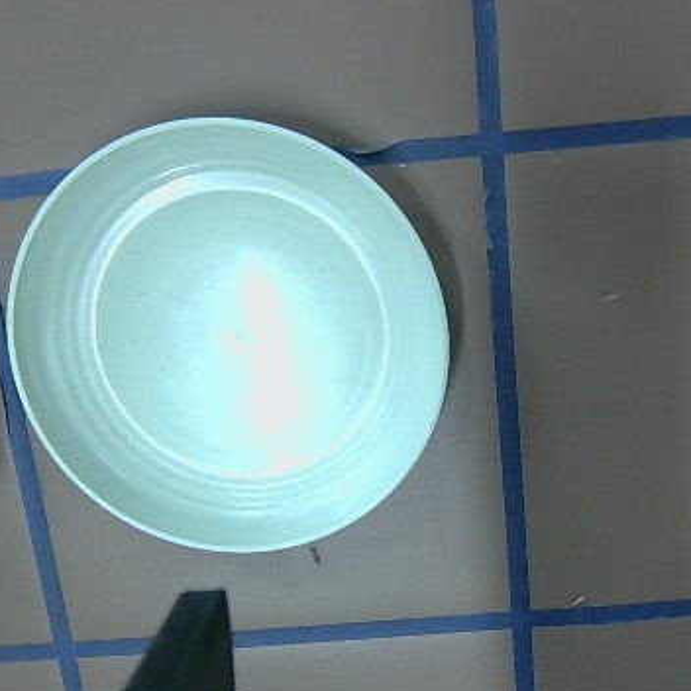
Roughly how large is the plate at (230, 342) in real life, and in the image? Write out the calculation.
Real size ≈ 19.5 cm
Edge pixels: (11, 353), (444, 317)
Apparent size = √((444 - 11)² + (353 - 317)²) = 434 px
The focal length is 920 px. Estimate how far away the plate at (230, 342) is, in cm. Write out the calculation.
Depth = focal length × real size / apparent size = 920 × 19.5 / 434 = 41.3 cm
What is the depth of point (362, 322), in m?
0.423
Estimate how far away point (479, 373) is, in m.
0.434
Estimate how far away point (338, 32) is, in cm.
39.5
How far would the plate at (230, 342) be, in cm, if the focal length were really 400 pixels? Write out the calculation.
Depth = focal length × real size / apparent size = 400 × 19.5 / 434 = 18.0 cm
